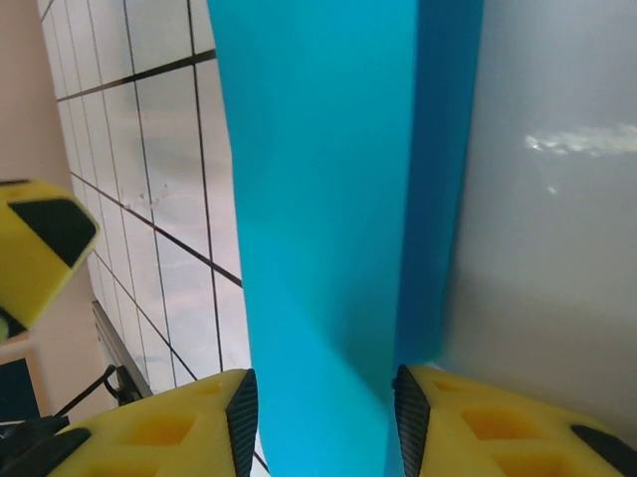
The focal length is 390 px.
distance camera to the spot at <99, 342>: 70.6 cm.
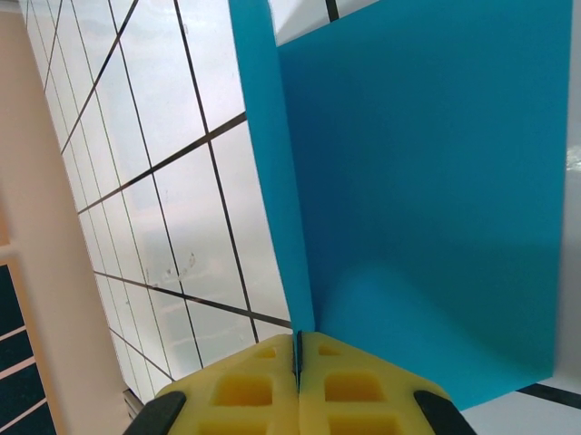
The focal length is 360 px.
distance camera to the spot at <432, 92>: 9.2 cm.
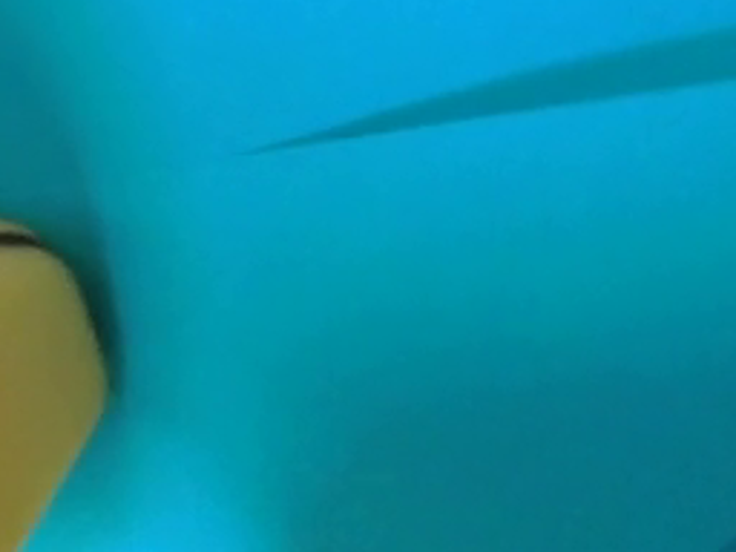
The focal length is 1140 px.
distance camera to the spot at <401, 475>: 8.4 cm.
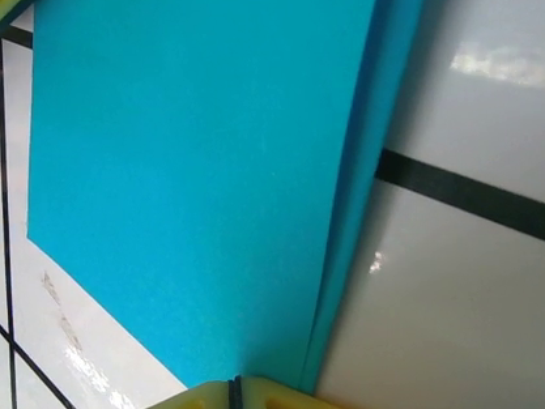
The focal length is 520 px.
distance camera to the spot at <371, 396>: 7.7 cm.
